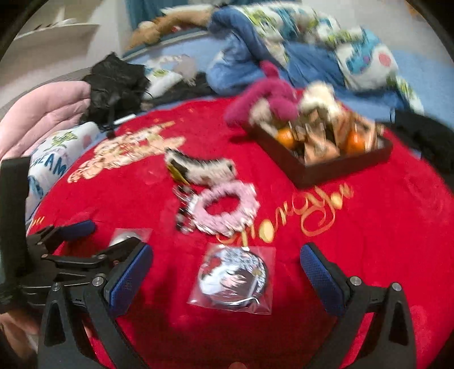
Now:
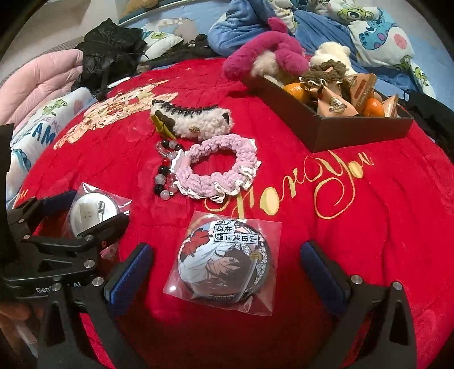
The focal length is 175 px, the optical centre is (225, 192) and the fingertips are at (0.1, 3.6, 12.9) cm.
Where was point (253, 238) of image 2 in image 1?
[254, 260]
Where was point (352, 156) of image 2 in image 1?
[334, 187]
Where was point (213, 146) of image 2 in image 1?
[222, 192]
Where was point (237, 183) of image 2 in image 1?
[241, 221]
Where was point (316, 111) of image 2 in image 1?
[303, 155]
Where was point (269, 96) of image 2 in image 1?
[265, 142]
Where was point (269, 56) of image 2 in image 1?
[264, 105]
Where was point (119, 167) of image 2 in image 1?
[140, 206]
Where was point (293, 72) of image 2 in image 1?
[285, 118]
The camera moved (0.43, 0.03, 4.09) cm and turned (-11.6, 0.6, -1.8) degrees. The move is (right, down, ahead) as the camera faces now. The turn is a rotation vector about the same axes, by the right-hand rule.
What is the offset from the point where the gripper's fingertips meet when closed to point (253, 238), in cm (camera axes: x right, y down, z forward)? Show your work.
Match in image 1: (254, 260)
Lens distortion: too large to triangulate
Depth by eye ≈ 10.4 cm
Right of the camera = (x − centre x) × depth ÷ focal length = (253 − 225) × 10.4 ÷ 175 = 1.7 cm
Down from the camera = (y − centre y) × depth ÷ focal length = (238 − 192) × 10.4 ÷ 175 = 2.7 cm
Offset = (right, down, depth) − fingertips = (1.7, 2.7, 10.4) − (0.1, 3.6, 12.9) = (1.6, -0.9, -2.5) cm
Between the fingers? maybe
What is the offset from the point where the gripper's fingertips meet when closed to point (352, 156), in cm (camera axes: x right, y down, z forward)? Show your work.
Match in image 1: (334, 187)
Lens distortion: too large to triangulate
Depth by eye ≈ 13.3 cm
Right of the camera ≈ 12.1 cm
Down from the camera ≈ -3.4 cm
Offset = (right, down, depth) − fingertips = (12.1, -3.4, 13.3) − (0.1, 3.6, 12.9) = (12.0, -7.0, 0.4) cm
Between the fingers? no
